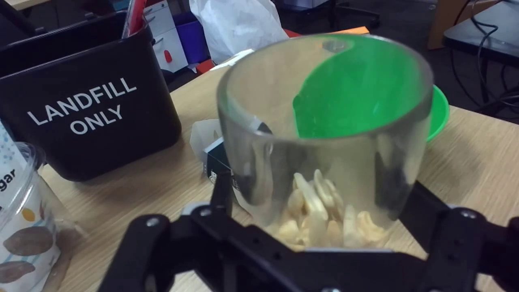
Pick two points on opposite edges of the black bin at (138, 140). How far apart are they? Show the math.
Physical span ~ 19.3 cm
Opposite edges: (62, 28), (108, 172)
Span in the image = sqrt((108 - 62)**2 + (172 - 28)**2) = 151 px
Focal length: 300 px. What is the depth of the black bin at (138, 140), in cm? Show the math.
Distance from the camera = focal length * physical span / span in the image = 300 * 19.3 / 151 = 38.3 cm
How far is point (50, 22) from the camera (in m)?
1.988
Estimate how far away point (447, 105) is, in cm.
29.2
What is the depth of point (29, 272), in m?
0.283
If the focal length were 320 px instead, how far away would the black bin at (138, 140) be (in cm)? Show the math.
Distance from the camera = focal length * physical span / span in the image = 320 * 19.3 / 151 = 40.9 cm
